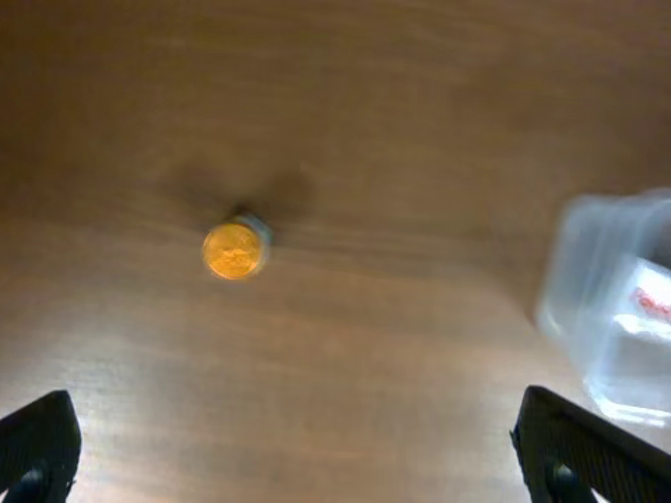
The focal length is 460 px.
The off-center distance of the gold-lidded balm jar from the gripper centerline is 1.8 in to the left.
